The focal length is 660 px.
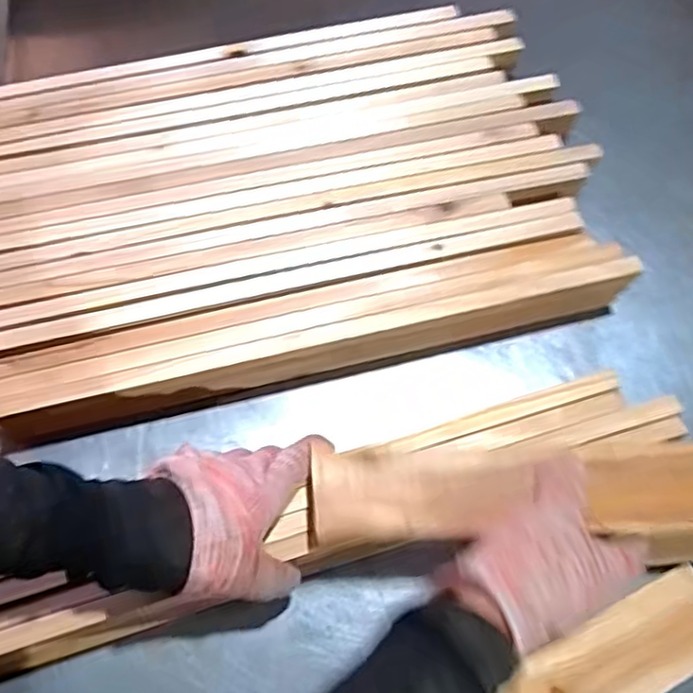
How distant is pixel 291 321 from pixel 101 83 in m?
0.283

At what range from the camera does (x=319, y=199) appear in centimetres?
53.6

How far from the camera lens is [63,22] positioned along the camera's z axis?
73.6 centimetres

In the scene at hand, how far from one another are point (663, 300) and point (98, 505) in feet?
1.578

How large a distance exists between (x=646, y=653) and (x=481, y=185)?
0.363 meters

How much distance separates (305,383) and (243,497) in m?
0.157

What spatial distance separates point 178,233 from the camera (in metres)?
0.521

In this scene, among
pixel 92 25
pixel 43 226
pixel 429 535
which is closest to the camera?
pixel 429 535

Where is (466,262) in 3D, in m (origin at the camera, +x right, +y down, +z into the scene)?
(0.093, -0.065, 0.519)

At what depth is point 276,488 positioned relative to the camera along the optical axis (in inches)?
16.39

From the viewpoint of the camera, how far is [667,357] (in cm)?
56.0

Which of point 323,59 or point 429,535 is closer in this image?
point 429,535

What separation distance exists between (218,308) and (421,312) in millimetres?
153

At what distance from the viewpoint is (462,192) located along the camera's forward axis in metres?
0.543

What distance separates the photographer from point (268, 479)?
0.416m

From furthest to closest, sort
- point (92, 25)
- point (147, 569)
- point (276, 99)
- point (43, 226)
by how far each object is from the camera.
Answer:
point (92, 25) > point (276, 99) > point (43, 226) > point (147, 569)

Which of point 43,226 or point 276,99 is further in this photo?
point 276,99

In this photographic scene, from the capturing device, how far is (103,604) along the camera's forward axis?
0.413m

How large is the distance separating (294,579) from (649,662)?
0.248 metres

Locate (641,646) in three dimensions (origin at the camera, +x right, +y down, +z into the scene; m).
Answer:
(0.200, 0.204, 0.458)

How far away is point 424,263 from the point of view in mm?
518

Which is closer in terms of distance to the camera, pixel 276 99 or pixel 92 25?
pixel 276 99

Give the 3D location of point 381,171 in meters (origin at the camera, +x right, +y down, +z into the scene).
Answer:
(0.028, -0.144, 0.546)
